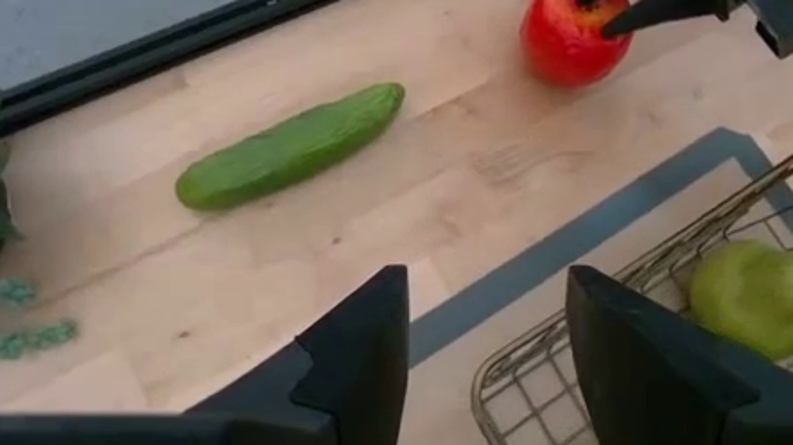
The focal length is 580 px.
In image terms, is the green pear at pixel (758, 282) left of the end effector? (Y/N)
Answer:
N
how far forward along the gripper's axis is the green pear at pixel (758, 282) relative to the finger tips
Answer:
0.223 m
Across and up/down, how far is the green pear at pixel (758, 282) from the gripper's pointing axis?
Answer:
right by 0.191 m, down by 0.120 m
